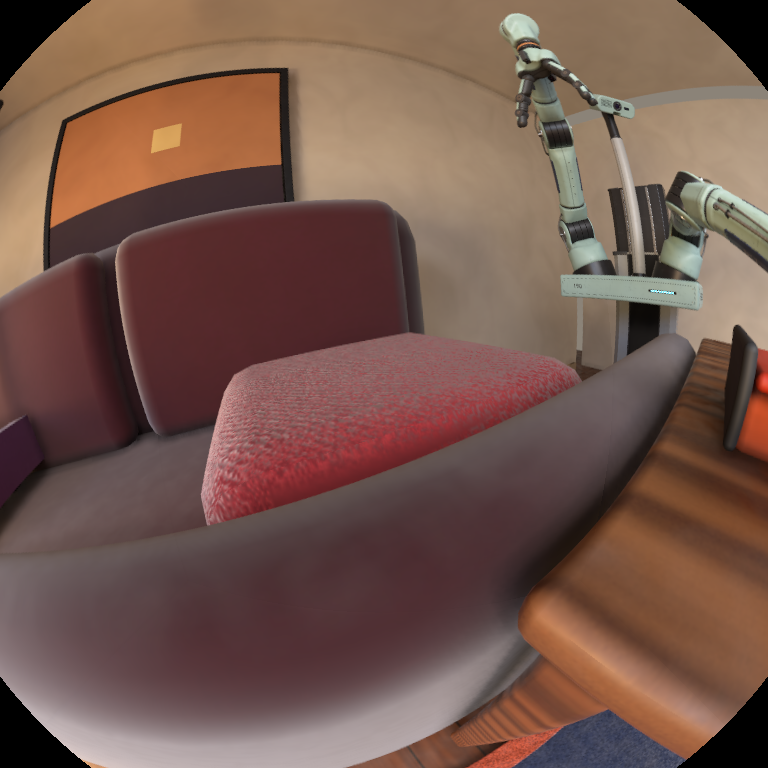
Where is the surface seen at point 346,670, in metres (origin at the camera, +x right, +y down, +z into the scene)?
(-0.012, 0.091, 0.060)

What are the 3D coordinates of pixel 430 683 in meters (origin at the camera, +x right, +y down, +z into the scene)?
(0.018, 0.115, 0.068)

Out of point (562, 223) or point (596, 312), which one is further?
point (596, 312)

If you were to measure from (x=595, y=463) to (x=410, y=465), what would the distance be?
0.102 metres

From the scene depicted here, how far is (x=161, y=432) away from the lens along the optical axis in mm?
608

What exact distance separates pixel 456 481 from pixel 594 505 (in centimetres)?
7.7

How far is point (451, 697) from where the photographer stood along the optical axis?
3.78 inches

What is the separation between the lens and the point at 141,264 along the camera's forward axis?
487 mm

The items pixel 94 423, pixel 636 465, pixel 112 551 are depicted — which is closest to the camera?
pixel 112 551

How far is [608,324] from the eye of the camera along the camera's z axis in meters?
2.298

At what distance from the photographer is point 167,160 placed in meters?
0.787

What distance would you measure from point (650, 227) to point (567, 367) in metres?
0.983

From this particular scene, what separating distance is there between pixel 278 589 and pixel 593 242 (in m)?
1.192

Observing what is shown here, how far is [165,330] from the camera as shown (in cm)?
55.6

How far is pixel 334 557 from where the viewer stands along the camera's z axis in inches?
3.45

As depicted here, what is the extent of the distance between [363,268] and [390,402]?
583 mm

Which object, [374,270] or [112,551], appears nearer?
[112,551]

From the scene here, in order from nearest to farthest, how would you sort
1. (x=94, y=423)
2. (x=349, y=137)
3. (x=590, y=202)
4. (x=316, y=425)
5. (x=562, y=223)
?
1. (x=316, y=425)
2. (x=94, y=423)
3. (x=562, y=223)
4. (x=349, y=137)
5. (x=590, y=202)

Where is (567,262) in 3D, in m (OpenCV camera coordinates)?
(1.717, -1.137, 2.183)

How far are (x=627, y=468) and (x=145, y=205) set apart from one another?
5.358ft

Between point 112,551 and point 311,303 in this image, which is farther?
point 311,303

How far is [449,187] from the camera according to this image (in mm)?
1501

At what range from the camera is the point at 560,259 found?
212.4cm
